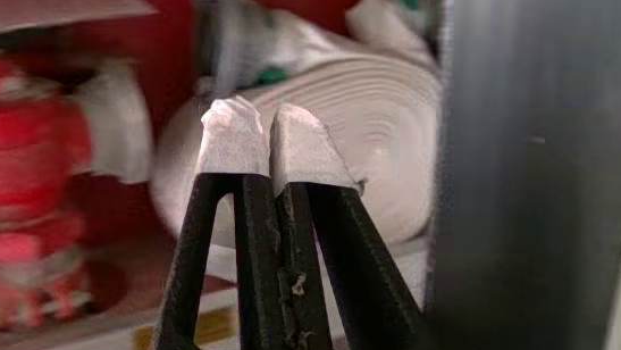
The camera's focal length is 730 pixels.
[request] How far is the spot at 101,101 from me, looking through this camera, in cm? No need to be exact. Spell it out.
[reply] sixty centimetres
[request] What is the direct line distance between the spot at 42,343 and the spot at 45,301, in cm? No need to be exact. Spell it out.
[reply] four centimetres
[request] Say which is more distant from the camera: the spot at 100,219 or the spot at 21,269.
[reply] the spot at 100,219
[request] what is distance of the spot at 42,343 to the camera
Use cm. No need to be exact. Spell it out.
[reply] sixty centimetres
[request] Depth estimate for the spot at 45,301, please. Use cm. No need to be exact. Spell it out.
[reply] sixty-two centimetres
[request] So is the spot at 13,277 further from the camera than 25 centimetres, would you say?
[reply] yes
